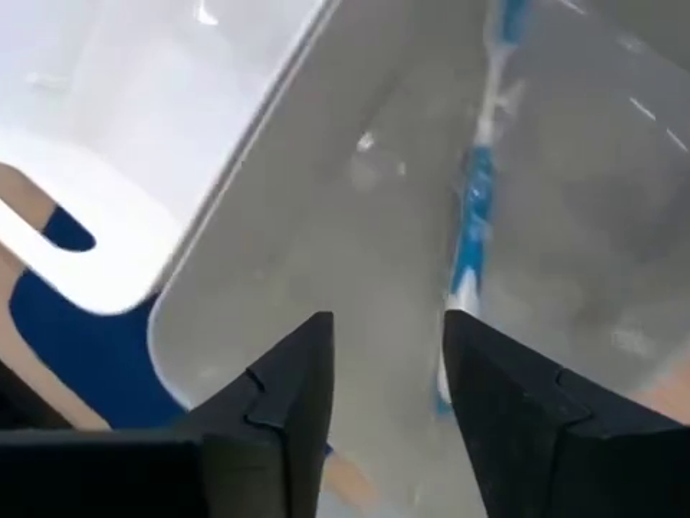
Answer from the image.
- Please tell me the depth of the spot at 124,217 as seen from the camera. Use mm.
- 218 mm
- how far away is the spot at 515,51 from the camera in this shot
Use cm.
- 17.6 cm
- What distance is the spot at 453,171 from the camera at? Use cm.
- 19.4 cm
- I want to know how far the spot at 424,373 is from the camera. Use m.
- 0.216 m
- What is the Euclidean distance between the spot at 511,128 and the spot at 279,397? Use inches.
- 6.1 in
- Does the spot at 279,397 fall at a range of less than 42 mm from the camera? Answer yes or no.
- no
